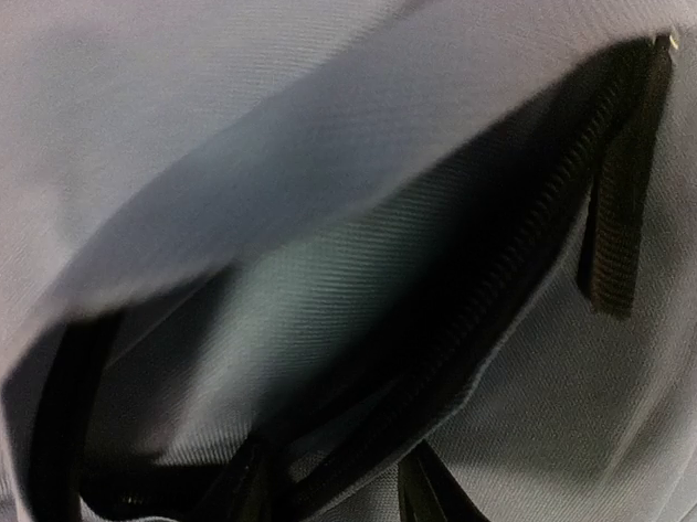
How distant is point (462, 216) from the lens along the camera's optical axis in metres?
0.078

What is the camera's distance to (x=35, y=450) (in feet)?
0.211

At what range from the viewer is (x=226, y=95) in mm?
73

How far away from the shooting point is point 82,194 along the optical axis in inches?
2.87

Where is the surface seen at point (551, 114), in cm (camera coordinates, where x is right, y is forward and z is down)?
(4.6, 7.3, -3.3)

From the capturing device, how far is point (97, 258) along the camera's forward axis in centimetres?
7.4

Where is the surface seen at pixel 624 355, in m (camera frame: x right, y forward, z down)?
(0.067, 0.074, 0.023)

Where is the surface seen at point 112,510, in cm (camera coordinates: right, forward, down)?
(-6.6, 7.6, 7.0)

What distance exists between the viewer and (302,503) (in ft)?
0.237

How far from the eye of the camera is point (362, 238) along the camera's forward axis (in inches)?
3.05

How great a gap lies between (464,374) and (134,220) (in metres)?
0.076

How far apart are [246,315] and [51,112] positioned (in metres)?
0.073

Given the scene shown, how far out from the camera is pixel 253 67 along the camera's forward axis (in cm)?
7.3

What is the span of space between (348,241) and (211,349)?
0.126ft

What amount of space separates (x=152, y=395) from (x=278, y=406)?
0.104ft

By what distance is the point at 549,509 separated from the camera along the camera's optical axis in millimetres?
76

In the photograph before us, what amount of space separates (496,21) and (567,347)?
0.077m
